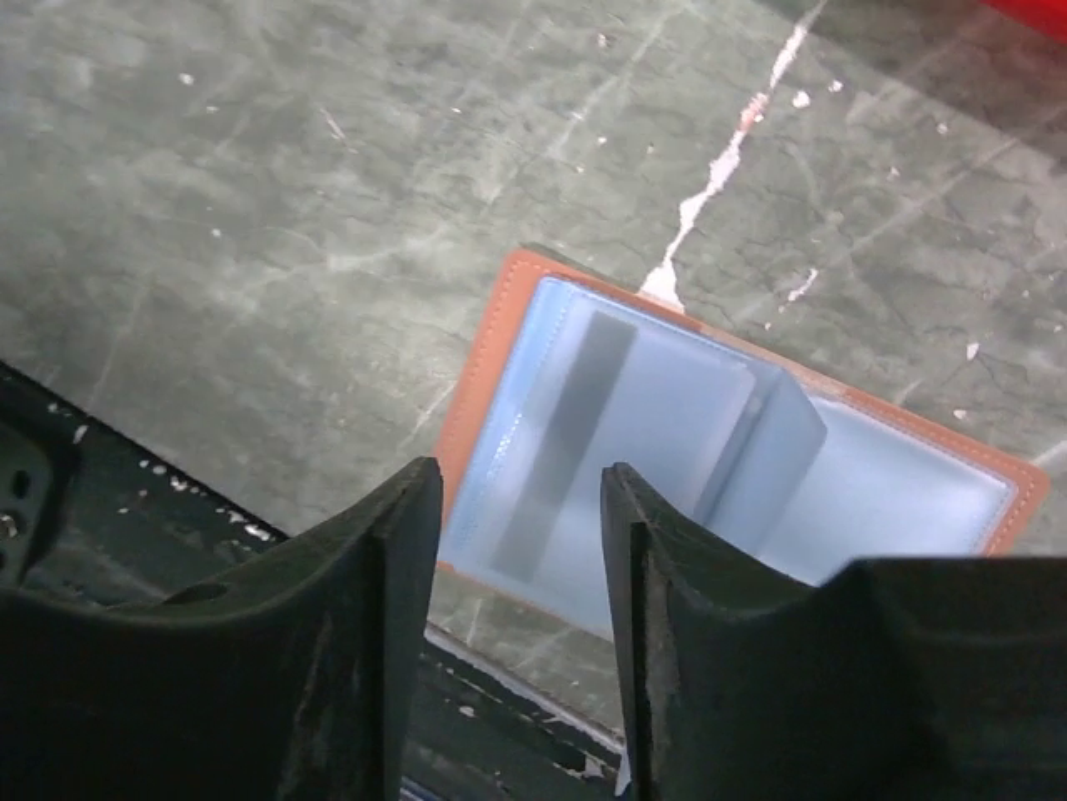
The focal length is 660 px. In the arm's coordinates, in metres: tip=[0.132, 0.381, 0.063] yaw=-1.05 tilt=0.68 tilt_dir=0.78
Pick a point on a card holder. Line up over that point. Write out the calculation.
Card holder: at (802, 468)
Spot straight below the gripper: (568, 417)
Error right in the picture ≈ 0.067 m
Error up in the picture ≈ -0.011 m
Picture right, in the arm's axes = (cos(yaw), sin(yaw)) = (cos(-1.05), sin(-1.05)) = (0.498, -0.867)
Picture up, in the arm's axes = (-sin(yaw), cos(yaw)) = (0.867, 0.498)
Move = error right · picture right + error up · picture up = 0.067 · (0.498, -0.867) + (-0.011) · (0.867, 0.498) = (0.024, -0.064) m
Target = tip + move = (0.132, 0.381) + (0.024, -0.064) = (0.156, 0.317) m
Distance to move = √(0.024² + (-0.064)²) = 0.068 m
Already lined up (within 0.02 m)? 0.068 ≥ 0.02, so no
